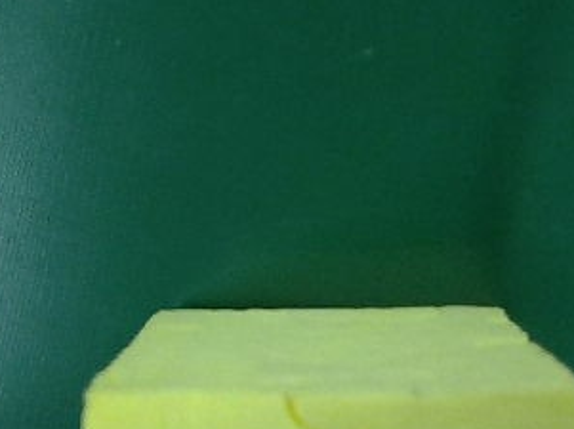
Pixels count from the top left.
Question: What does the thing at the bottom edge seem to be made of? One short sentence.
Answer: It seems to be made of a soft, foam-like material.

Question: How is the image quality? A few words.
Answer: Soft, slightly blurry, rather dim

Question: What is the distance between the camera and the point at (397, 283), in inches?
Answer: The camera is 6.5 inches from the point at (397, 283).

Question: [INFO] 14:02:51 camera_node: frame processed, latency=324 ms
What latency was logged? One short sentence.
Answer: The logged latency was 324 ms.

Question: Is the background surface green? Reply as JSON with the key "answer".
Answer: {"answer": "yes"}

